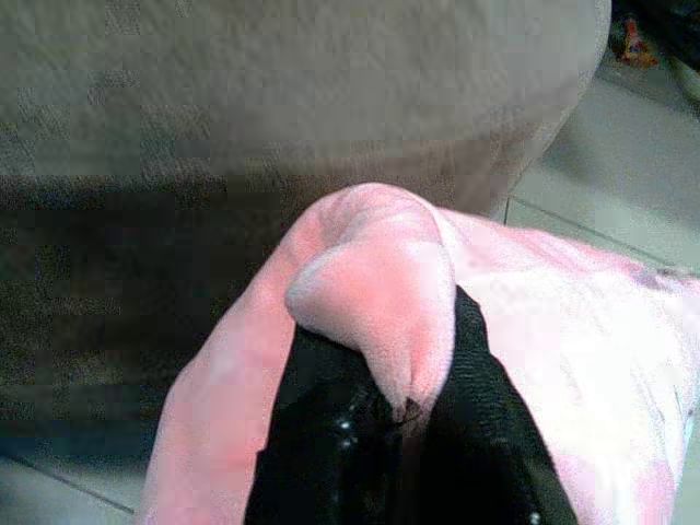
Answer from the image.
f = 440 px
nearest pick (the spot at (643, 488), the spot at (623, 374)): the spot at (643, 488)
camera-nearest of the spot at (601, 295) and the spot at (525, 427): the spot at (525, 427)
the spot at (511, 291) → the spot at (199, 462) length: 3.4 inches
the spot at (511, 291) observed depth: 4.6 inches
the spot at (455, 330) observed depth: 2.6 inches
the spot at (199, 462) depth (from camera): 4.1 inches
